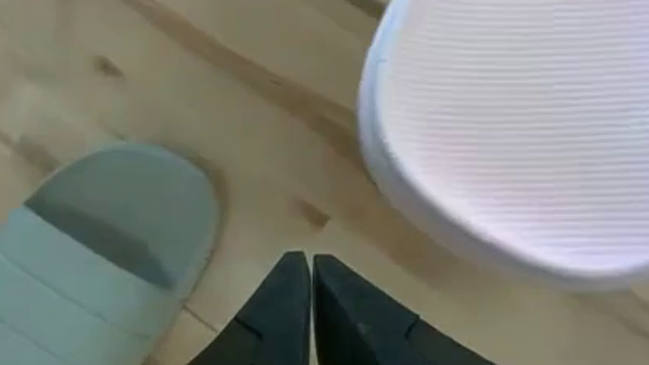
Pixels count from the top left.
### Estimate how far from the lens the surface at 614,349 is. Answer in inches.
About 11.1 in.

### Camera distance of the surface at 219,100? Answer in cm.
About 29.4 cm.

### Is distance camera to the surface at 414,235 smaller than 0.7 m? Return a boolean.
True

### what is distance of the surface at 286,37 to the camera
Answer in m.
About 0.294 m.

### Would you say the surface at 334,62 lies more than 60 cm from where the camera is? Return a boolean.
False

